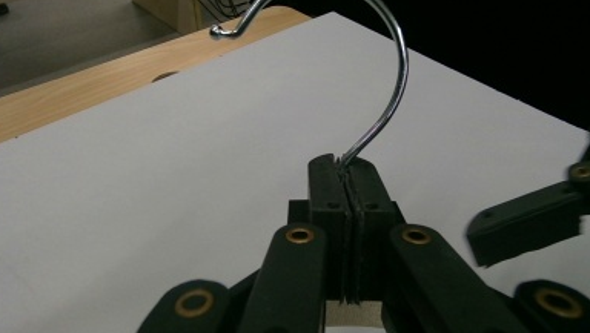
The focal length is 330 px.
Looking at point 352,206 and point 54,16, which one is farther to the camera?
point 54,16

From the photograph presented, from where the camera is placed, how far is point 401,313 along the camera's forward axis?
7.3 cm

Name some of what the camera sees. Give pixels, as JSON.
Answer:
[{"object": "hook", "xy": [398, 86]}]

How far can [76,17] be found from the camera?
1629 millimetres

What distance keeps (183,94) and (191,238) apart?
159 mm

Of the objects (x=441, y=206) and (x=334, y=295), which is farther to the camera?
(x=441, y=206)

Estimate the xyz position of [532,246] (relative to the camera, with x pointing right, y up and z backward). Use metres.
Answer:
(0.094, -0.032, -0.129)

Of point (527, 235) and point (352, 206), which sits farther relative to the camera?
point (527, 235)

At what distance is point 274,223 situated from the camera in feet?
0.763

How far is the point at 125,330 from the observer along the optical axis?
0.182 meters

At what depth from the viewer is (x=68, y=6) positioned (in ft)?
5.579

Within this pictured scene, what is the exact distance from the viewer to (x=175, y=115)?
30.0 cm

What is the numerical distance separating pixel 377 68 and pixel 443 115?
9.7 centimetres

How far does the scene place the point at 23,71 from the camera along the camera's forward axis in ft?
4.332

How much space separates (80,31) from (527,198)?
1.892m

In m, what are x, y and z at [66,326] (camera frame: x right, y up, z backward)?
(-0.122, -0.086, -0.181)

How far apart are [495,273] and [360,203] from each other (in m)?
0.190

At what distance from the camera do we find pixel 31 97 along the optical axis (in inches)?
13.11
